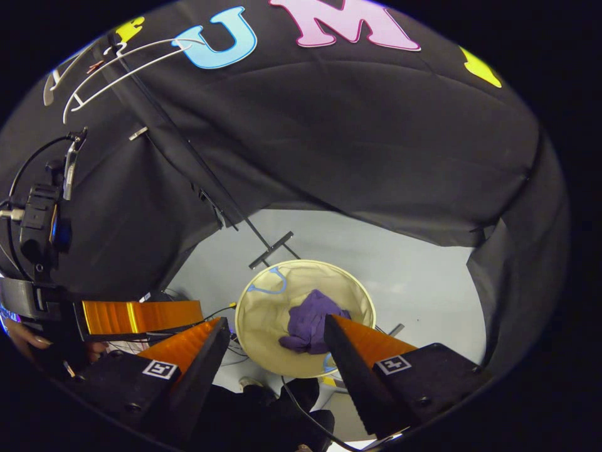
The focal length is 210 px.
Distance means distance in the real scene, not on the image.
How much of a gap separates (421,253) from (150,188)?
146.6 cm

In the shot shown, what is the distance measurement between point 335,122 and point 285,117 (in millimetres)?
166

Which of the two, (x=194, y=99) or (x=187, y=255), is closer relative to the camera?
(x=194, y=99)

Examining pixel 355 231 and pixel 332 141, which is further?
pixel 355 231

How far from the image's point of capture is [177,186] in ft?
3.133

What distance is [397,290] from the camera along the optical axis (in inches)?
30.52

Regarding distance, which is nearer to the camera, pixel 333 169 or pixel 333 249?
pixel 333 169

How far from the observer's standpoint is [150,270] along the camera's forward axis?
4.004 ft

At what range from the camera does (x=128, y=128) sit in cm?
55.5

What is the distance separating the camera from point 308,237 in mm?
1113

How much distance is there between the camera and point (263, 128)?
0.645 m

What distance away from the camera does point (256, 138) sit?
0.703 m

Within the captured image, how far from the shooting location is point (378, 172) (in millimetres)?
663

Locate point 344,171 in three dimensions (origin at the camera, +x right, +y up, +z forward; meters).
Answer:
(0.168, 0.232, 0.721)

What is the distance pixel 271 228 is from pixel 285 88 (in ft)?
3.029

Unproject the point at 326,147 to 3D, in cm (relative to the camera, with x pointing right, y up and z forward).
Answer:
(9.6, 30.5, 64.8)

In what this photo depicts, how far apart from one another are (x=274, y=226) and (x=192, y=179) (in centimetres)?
58.9

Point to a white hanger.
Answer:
(120, 69)
